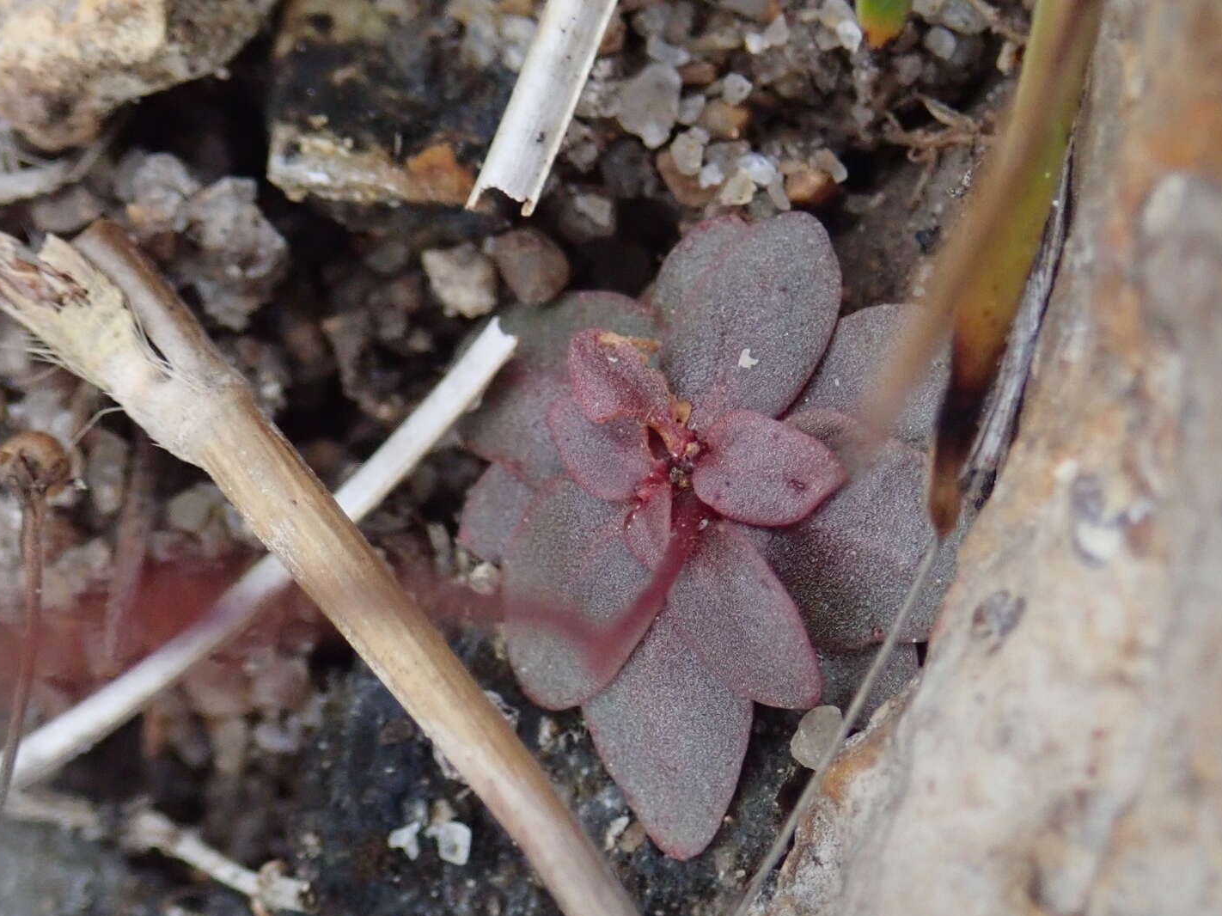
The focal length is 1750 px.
Whats the length of the pale dry stick at pixel (165, 843)
A) 8.1 cm
B) 2.5 cm
C) 4.5 cm
D) 1.4 cm
D
Say the depth of the plant rosette at pixel (702, 509).
A) 11.2 cm
B) 18.1 cm
C) 6.9 cm
C
How much is the width of the plant rosette at pixel (702, 509)?
A) 3.1 cm
B) 1.9 cm
B
How far does the camera sit from the small pink leaf at pixel (672, 741)?
A) 12.5 cm
B) 23.2 cm
C) 6.8 cm
D) 43.1 cm
C
